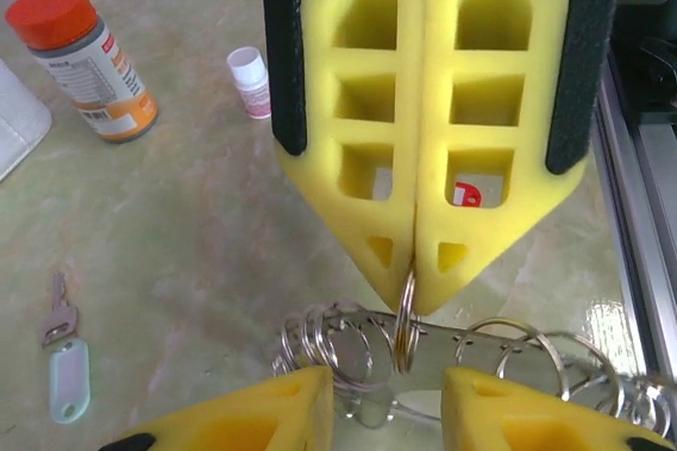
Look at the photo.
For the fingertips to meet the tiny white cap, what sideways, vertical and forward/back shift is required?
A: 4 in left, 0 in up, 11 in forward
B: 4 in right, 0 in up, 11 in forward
A
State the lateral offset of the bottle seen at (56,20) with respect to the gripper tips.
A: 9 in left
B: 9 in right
A
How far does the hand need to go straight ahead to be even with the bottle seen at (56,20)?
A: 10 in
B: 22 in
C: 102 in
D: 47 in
A
